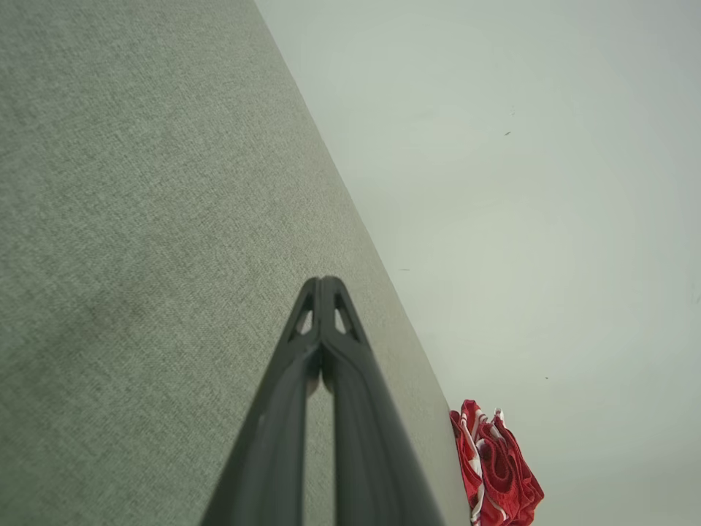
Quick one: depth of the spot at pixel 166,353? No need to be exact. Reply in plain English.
From the viewpoint of this photo, the spot at pixel 166,353 is 13 centimetres away.

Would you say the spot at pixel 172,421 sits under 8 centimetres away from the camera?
no

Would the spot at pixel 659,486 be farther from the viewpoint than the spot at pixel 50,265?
yes

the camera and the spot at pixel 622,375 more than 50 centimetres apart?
yes

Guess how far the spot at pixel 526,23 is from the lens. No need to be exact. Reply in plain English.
The spot at pixel 526,23 lies at roughly 47 centimetres from the camera.

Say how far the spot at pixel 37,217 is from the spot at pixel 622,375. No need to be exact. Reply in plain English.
Taking depth into account, the spot at pixel 37,217 and the spot at pixel 622,375 are 95 centimetres apart.

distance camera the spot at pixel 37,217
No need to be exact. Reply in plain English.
The spot at pixel 37,217 appears at a camera distance of 10 centimetres.

